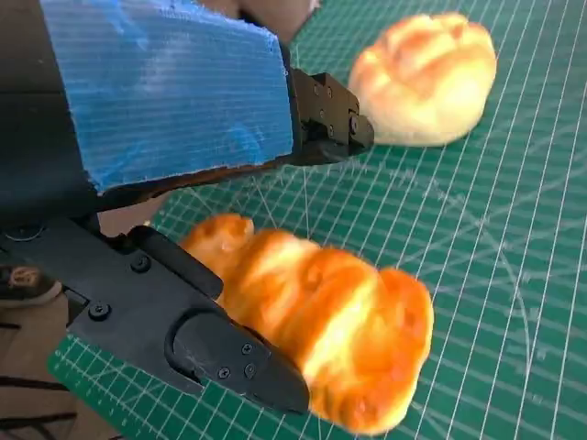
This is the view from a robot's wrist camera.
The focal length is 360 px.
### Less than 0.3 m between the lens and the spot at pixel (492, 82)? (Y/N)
Y

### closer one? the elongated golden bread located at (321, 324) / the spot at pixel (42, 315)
The elongated golden bread located at (321, 324), it seems.

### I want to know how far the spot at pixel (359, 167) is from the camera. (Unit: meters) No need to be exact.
0.20 m or so.

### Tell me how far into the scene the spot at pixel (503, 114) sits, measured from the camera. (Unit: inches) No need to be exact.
Roughly 8 in from the viewpoint.

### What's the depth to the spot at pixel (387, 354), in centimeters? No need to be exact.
Somewhere near 12 cm.

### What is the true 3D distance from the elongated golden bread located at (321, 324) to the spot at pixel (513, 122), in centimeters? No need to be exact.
My estimate is 15 cm.

